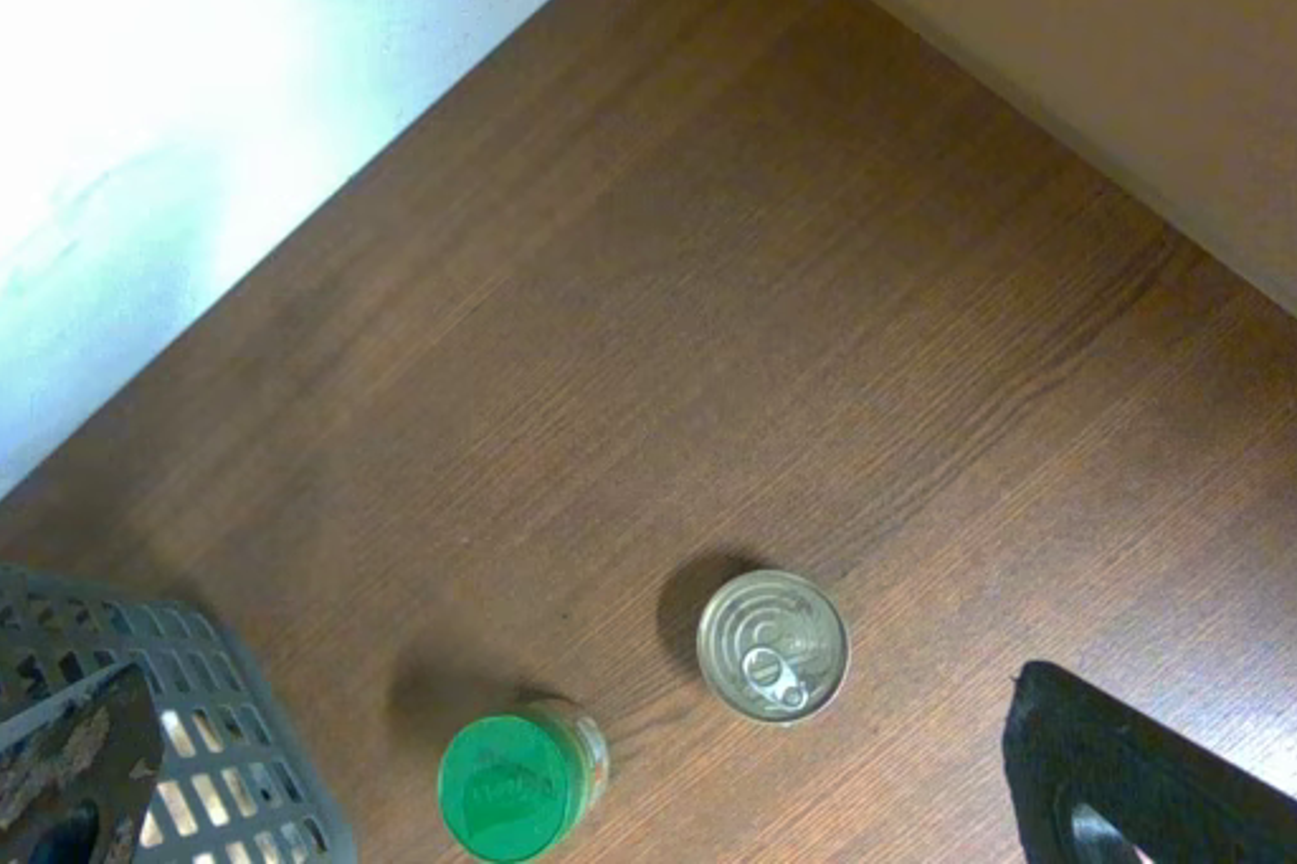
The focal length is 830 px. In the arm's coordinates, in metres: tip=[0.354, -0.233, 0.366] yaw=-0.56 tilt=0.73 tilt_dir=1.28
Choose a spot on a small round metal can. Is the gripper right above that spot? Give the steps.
Small round metal can: pixel (773, 634)
Where the gripper would land: (746, 647)
Offset right in the picture ≈ 0.013 m
Offset up in the picture ≈ 0.007 m
Picture right, in the arm's axes = (cos(yaw), sin(yaw)) = (cos(-0.56), sin(-0.56)) = (0.847, -0.531)
Picture up, in the arm's axes = (-sin(yaw), cos(yaw)) = (0.531, 0.847)
Move = offset right * picture right + offset up * picture up = 0.013 * (0.847, -0.531) + 0.007 * (0.531, 0.847) = (0.015, -0.001) m
Goal = tip + move = (0.354, -0.233) + (0.015, -0.001) = (0.369, -0.234) m
Distance to move = sqrt(0.015^2 + (-0.001)^2) = 0.015 m
Lined up (within 0.02 m)? 0.015 < 0.02, so yes
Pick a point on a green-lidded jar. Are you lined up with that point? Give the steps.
Green-lidded jar: pixel (525, 771)
Where the gripper would land: (746, 647)
Offset right in the picture ≈ -0.100 m
Offset up in the picture ≈ -0.055 m
Picture right, in the arm's axes = (cos(yaw), sin(yaw)) = (cos(-0.56), sin(-0.56)) = (0.847, -0.531)
Picture up, in the arm's axes = (-sin(yaw), cos(yaw)) = (0.531, 0.847)
Move = offset right * picture right + offset up * picture up = -0.100 * (0.847, -0.531) + (-0.055) * (0.531, 0.847) = (-0.114, 0.007) m
Goal = tip + move = (0.354, -0.233) + (-0.114, 0.007) = (0.240, -0.226) m
Distance to move = sqrt((-0.114)^2 + 0.007^2) = 0.114 m
Lined up (within 0.02 m)? 0.114 >= 0.02, so no
